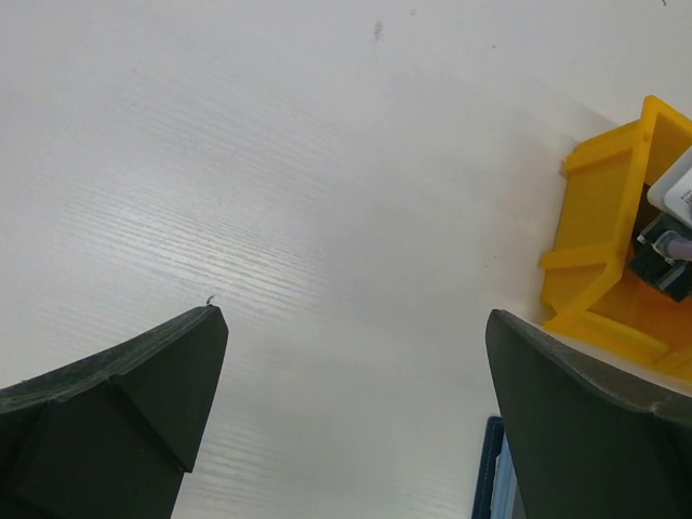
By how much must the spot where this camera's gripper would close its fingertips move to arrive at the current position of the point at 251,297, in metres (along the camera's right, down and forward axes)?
(-0.063, 0.006, 0.152)

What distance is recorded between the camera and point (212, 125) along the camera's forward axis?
307 mm

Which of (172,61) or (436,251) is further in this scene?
(436,251)

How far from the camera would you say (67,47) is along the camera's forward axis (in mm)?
286

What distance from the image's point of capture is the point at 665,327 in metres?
0.358

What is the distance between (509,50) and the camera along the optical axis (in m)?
0.389

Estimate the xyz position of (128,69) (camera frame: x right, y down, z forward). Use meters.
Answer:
(-0.134, -0.117, 0.295)

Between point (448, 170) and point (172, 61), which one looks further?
point (448, 170)

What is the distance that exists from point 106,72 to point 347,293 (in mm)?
203

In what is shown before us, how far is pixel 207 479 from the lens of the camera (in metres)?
0.281

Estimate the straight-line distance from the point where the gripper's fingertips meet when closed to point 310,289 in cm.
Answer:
16.6

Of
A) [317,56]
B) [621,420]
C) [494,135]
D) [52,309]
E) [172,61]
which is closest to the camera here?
[621,420]

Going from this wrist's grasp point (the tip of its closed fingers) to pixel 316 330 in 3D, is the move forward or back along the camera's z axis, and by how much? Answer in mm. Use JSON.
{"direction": "forward", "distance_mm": 162}

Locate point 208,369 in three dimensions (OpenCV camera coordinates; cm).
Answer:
(-3.9, 3.2, 13.6)

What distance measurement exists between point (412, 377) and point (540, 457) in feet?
0.764

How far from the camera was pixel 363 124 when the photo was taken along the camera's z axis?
34.0cm

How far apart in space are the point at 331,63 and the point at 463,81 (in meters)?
0.109

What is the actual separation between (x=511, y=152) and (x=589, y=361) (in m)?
0.313

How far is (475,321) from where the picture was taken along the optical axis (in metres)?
0.349

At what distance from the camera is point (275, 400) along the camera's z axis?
0.299 metres

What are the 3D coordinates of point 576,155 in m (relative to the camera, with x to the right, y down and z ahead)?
(0.191, -0.086, 0.379)

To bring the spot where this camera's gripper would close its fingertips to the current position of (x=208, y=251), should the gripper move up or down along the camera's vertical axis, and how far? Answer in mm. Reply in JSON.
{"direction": "up", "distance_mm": 23}

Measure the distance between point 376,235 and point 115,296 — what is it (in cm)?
17.0

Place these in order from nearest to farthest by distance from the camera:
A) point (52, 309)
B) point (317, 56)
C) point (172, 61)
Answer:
point (52, 309)
point (172, 61)
point (317, 56)

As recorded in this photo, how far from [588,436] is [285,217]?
25.8 cm

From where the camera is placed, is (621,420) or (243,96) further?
(243,96)

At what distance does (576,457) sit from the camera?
0.264 ft
